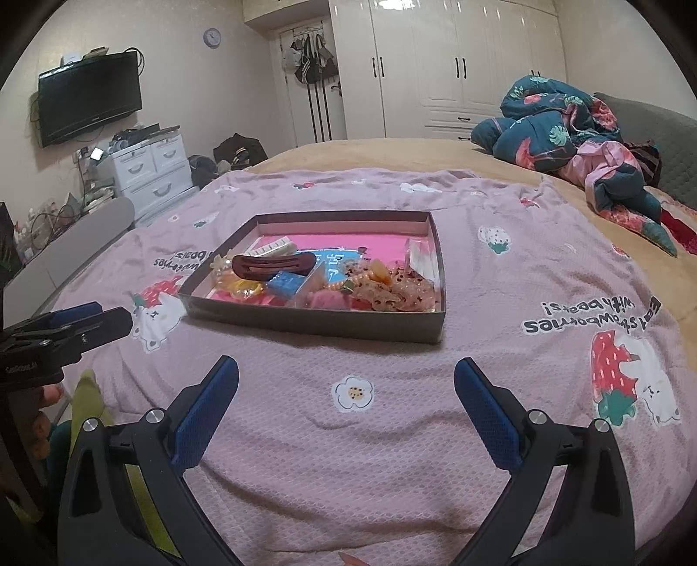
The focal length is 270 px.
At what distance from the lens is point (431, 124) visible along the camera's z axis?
2.192 m

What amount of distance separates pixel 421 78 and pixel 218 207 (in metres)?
2.453

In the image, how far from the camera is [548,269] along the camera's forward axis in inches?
11.40

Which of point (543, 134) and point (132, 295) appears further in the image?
point (543, 134)

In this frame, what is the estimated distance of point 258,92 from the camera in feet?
8.031

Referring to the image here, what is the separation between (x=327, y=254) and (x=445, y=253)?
168 millimetres

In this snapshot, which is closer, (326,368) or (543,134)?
(326,368)

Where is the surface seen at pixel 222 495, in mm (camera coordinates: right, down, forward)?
(-92, 156, 137)

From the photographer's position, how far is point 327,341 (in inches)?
10.03

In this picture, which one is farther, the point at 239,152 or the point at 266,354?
the point at 239,152

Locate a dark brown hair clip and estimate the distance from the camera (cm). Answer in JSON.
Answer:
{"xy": [272, 264], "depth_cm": 32.7}

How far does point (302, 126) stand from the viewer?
3.043 m

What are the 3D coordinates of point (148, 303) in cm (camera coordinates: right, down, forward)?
(-30.1, 2.6, 32.6)

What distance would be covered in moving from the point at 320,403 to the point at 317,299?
0.103 meters

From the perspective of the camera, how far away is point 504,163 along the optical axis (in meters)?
0.918

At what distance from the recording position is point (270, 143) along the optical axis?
2.904 meters

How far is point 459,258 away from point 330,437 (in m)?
0.279

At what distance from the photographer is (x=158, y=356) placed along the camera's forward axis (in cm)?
24.4

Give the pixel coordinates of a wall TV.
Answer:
(89, 105)
